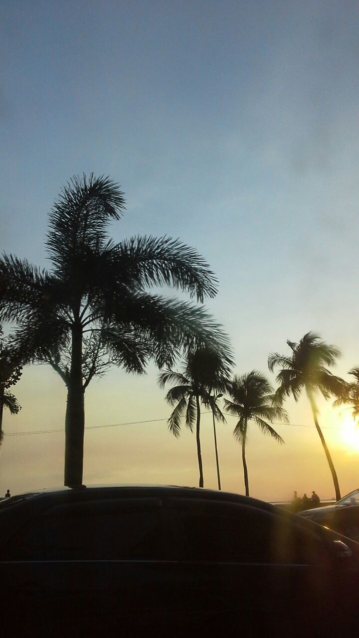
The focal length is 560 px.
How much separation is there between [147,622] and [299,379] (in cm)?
3827

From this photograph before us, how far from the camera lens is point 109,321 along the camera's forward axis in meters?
12.0

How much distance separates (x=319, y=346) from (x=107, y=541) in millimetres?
38803

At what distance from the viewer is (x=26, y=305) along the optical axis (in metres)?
11.8

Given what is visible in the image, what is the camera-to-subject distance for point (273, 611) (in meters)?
3.54

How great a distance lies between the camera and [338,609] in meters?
3.71

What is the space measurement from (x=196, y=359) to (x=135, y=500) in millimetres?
7766

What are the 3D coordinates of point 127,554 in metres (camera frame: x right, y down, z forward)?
(-0.32, 1.48, 3.49)

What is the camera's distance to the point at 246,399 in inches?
1829

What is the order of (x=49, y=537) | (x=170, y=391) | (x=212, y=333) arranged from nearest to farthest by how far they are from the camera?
(x=49, y=537)
(x=212, y=333)
(x=170, y=391)

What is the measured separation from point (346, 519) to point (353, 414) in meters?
40.6

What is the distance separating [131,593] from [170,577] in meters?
0.26

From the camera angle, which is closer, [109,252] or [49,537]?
[49,537]

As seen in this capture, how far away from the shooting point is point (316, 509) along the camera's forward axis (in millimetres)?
10820

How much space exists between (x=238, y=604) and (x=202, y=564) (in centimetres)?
32

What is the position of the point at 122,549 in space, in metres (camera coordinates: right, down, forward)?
(-0.36, 1.45, 3.51)

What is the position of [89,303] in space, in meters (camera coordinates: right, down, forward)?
(-1.94, -0.34, 11.95)

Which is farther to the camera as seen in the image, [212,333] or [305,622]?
[212,333]

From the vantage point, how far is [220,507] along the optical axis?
382 centimetres

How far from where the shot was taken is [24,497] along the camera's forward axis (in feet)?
12.6

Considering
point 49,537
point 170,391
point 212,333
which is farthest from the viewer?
point 170,391

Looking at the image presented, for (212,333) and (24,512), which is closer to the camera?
(24,512)

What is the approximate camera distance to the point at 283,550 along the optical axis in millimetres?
3830
